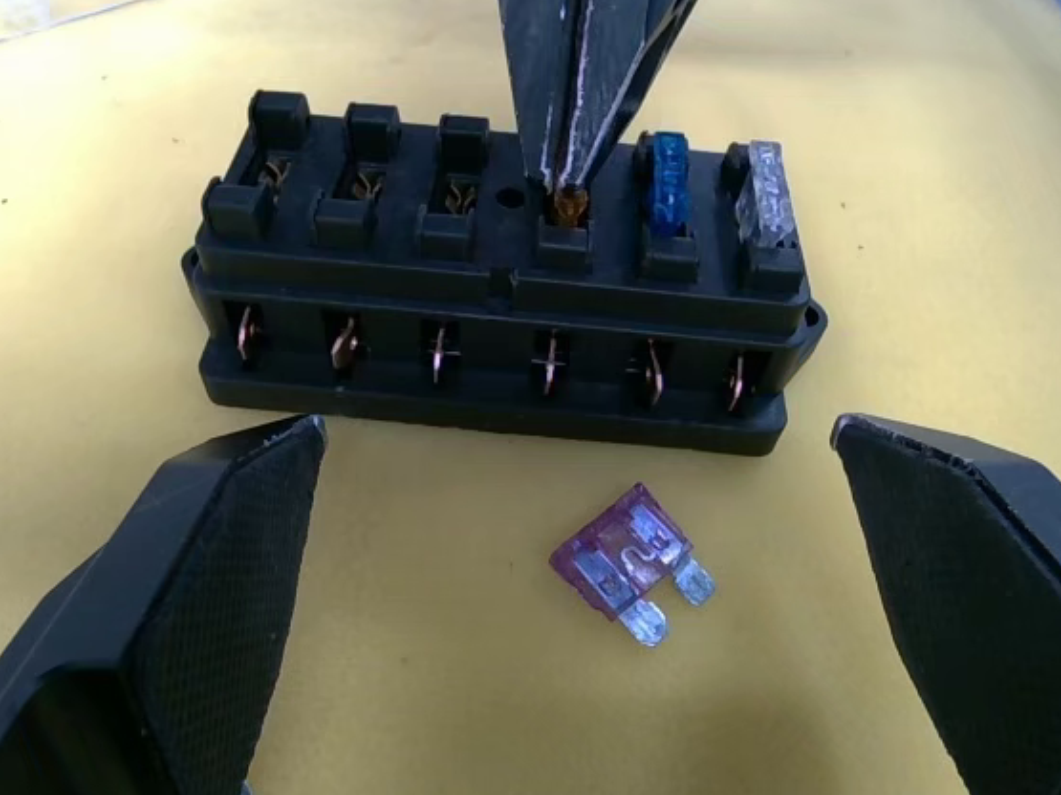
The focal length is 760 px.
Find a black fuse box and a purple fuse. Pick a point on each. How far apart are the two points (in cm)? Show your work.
Black fuse box: pixel (379, 268), depth ≈ 11.0 cm
Purple fuse: pixel (633, 545), depth ≈ 11.3 cm
Gap across the image ≈ 5.5 cm
Depth gap = 11.3 − 11.0 = 0.3 cm
Straight-line distance = √(gap across the image² + depth gap²) = √(5.5² + 0.3²) = 5.5 cm
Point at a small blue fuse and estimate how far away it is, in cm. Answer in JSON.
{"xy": [668, 201], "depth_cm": 10.9}
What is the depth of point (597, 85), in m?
0.096
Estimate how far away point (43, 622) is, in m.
0.059
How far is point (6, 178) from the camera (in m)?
0.158
